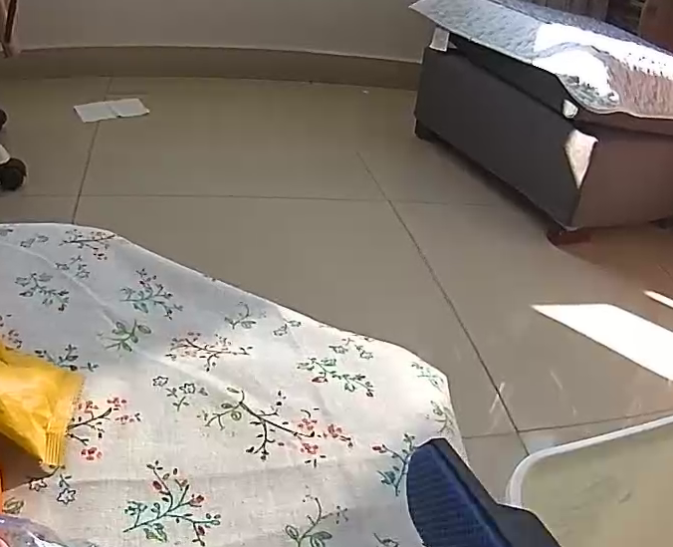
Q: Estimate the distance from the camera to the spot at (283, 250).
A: 98.1 cm
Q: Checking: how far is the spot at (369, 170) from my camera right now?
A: 128.3 cm
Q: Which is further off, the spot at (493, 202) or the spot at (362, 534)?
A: the spot at (493, 202)
